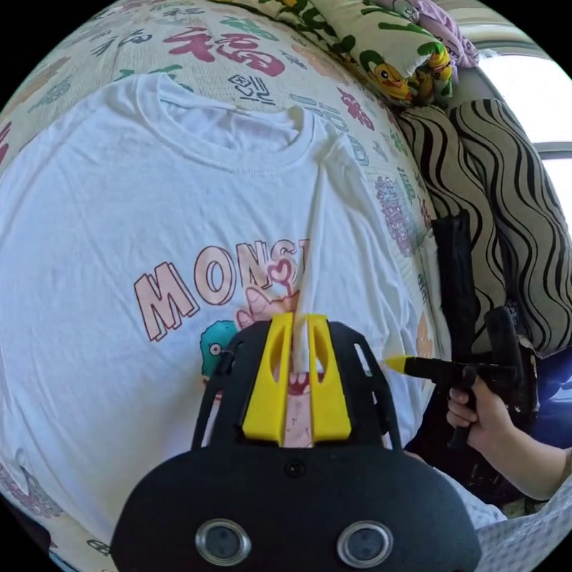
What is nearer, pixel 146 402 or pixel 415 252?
pixel 146 402

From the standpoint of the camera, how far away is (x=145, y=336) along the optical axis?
0.110m

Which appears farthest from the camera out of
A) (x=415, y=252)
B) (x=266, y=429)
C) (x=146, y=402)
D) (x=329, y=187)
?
(x=415, y=252)

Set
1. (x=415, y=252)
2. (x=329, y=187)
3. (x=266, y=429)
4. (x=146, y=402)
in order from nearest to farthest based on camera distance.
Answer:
(x=266, y=429) < (x=146, y=402) < (x=329, y=187) < (x=415, y=252)

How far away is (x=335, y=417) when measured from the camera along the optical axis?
58 millimetres

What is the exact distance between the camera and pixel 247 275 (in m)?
0.156

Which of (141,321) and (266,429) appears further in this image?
(141,321)

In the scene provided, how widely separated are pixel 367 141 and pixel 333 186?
22.3 cm

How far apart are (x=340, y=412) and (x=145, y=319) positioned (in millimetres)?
126

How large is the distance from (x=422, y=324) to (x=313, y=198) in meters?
0.337

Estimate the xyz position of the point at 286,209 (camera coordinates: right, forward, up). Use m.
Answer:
(0.000, 0.185, 0.073)

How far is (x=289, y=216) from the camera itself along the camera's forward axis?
0.186 m

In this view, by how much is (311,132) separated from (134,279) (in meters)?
0.266

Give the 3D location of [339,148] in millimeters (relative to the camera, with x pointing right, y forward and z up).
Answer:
(69, 237, 192)

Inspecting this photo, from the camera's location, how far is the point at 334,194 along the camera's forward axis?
23.0 centimetres

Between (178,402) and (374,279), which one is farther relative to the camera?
(374,279)

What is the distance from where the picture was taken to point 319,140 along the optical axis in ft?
0.766

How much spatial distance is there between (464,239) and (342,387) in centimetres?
53.8

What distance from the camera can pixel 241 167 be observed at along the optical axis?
0.535 feet

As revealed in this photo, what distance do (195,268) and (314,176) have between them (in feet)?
0.555

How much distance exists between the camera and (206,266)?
13.9 centimetres

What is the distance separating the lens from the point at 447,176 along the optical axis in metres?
0.493

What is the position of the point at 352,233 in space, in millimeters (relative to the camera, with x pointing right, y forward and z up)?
(81, 236, 66)
